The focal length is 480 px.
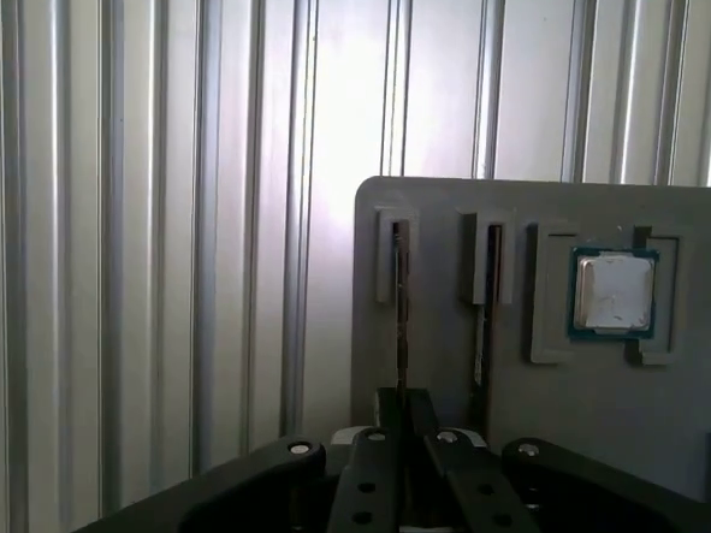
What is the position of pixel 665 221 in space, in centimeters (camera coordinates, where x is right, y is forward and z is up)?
(13.0, 19.5, 1.9)

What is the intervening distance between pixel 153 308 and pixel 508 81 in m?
0.180

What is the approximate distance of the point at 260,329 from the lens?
0.678 feet

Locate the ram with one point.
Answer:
(400, 290)

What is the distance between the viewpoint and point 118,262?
20.5 centimetres

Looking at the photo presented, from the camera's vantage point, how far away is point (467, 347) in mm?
198

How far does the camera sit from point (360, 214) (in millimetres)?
198

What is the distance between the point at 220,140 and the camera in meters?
0.202

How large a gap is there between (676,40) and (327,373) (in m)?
0.208

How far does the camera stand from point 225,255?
20.5cm

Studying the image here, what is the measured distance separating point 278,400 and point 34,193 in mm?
136

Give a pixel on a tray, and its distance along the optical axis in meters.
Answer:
(582, 404), 0.201 meters

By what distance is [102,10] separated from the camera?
0.652 ft

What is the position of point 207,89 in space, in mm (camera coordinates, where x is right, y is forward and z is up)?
(-62, 200, 74)

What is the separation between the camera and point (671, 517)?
8.3 cm

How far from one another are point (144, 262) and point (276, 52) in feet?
0.343

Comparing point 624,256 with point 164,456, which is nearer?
point 624,256
